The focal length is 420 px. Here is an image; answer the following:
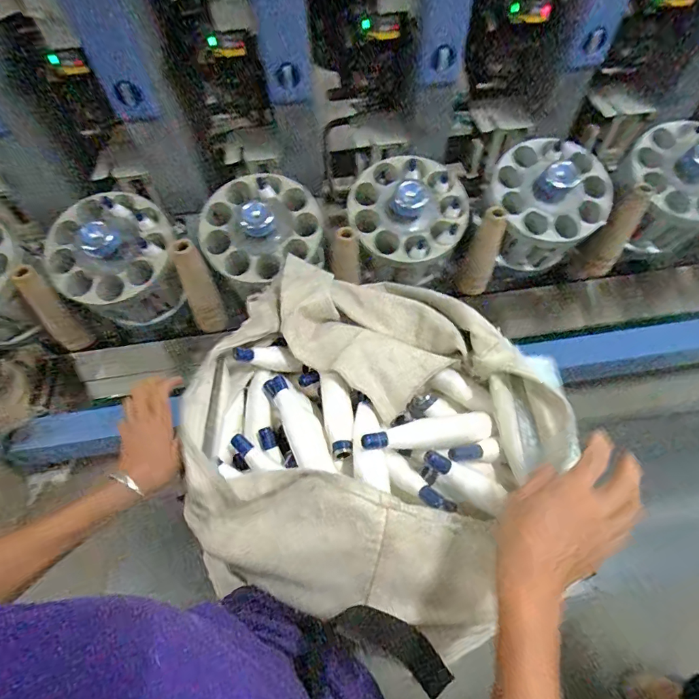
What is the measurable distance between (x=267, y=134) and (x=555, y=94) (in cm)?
67.4

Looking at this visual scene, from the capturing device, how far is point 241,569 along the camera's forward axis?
1.509 ft

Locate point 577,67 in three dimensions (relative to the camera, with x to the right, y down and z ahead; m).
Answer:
(0.497, -0.614, 0.915)

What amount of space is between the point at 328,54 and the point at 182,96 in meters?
0.304

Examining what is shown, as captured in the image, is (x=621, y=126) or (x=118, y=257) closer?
(x=118, y=257)

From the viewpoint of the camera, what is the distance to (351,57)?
0.870m

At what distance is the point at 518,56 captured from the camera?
2.928 feet

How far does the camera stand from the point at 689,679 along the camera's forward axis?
1.006 m

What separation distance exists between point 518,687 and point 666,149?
104.3cm

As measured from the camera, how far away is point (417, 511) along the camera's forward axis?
0.439m

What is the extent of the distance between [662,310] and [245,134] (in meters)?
1.450

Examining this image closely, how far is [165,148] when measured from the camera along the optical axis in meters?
0.947

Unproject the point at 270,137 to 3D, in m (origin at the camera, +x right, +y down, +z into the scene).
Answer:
(-0.190, -0.514, 1.017)

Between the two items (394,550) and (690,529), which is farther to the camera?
(690,529)

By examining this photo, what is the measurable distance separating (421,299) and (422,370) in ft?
0.434

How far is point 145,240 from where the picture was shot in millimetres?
856

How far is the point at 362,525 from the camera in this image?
0.421m

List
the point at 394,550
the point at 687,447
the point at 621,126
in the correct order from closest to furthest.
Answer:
the point at 394,550
the point at 621,126
the point at 687,447

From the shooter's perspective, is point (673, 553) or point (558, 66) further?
point (673, 553)

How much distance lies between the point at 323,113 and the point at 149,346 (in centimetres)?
93.2

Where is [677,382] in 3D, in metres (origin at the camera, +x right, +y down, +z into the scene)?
(1.186, 0.119, 1.519)

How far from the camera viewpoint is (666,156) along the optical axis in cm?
88.4

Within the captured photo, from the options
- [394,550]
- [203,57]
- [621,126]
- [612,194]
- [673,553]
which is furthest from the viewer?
[673,553]
